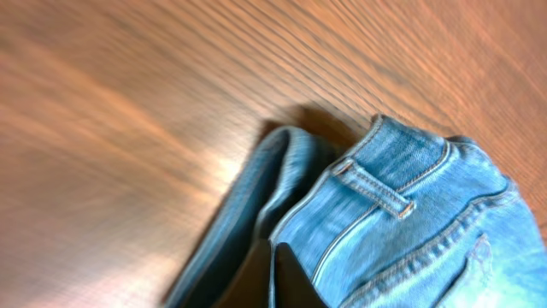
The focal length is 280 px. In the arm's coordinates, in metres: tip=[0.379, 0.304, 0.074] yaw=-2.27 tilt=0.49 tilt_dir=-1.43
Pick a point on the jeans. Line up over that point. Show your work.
Jeans: at (408, 231)
Going straight down, the gripper lands at: (228, 196)
Gap right in the image ≈ 0.095 m
Gap up in the image ≈ -0.015 m
Image right, in the arm's axes = (cos(yaw), sin(yaw)) = (cos(-2.27), sin(-2.27)) = (-0.644, -0.765)
Image up, in the arm's axes = (-sin(yaw), cos(yaw)) = (0.765, -0.644)
Move = gap right × image right + gap up × image up = 0.095 × (-0.644, -0.765) + (-0.015) × (0.765, -0.644) = (-0.073, -0.063) m
New position = tip + move = (0.379, 0.304) + (-0.073, -0.063) = (0.306, 0.241) m
Distance to move = √((-0.073)² + (-0.063)²) = 0.096 m
Lined up already (within 0.02 m)? 0.096 ≥ 0.02, so no
